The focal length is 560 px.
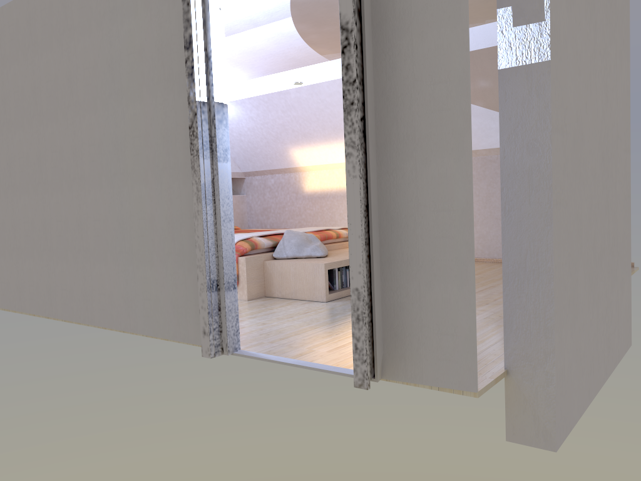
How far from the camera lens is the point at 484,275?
5.41m

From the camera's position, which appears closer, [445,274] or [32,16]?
[445,274]

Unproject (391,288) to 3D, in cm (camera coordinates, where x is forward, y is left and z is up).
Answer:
(238, -30, -21)

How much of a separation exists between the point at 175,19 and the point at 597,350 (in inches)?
116

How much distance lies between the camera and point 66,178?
3921 millimetres

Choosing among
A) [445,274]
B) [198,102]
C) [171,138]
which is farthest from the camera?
[171,138]

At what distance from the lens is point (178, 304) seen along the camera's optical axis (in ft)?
10.7

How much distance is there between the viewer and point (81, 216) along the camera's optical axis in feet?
12.6

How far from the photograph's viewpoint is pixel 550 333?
7.67ft

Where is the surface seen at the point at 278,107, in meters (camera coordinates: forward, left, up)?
(7.24, 0.54, 1.73)

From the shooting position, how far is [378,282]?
2398 millimetres

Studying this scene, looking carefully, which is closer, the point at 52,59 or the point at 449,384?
the point at 449,384

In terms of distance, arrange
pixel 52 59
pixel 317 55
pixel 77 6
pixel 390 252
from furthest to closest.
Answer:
1. pixel 317 55
2. pixel 52 59
3. pixel 77 6
4. pixel 390 252

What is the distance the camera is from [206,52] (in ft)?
9.27

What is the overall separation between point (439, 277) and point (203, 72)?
1570 mm

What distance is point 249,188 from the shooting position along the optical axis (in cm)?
873

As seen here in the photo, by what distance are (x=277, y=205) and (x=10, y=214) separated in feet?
14.3

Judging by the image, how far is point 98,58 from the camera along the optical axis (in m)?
3.56

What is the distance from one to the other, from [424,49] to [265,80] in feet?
16.6

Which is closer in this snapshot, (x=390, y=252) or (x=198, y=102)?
(x=390, y=252)

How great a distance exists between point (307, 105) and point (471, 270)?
17.1ft

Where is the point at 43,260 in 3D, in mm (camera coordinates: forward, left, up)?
(4213, 2102, -154)

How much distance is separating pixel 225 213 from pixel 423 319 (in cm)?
119
